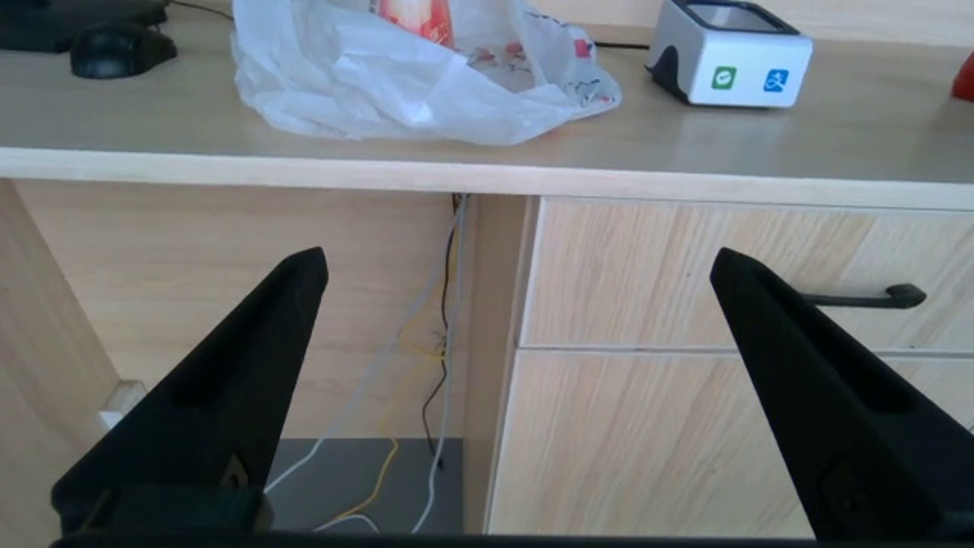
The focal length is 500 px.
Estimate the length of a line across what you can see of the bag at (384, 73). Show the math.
Physical size ≈ 28.2 cm
Opposite edges: (235, 73), (607, 73)
Size in pixels = 607 − 235 = 372 px
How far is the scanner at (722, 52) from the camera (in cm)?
41.0
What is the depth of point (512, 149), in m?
0.332
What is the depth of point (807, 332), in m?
0.098
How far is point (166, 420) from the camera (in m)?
0.073
